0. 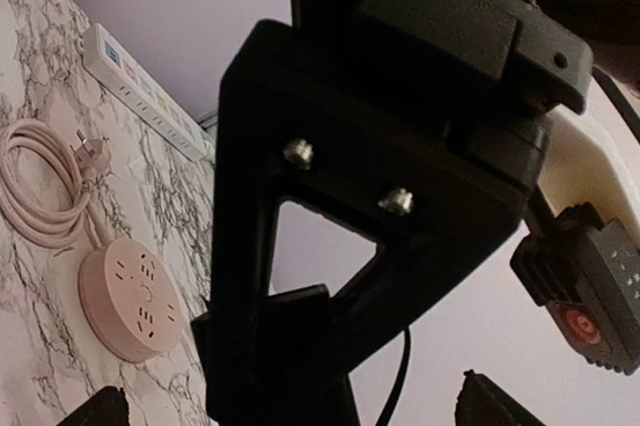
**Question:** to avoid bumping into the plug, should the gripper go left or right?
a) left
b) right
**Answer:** b

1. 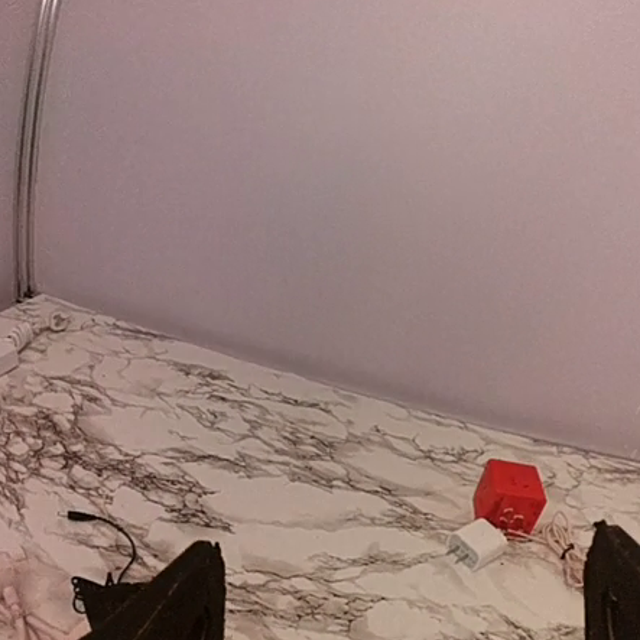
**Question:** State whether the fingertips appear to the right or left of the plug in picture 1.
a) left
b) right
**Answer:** a

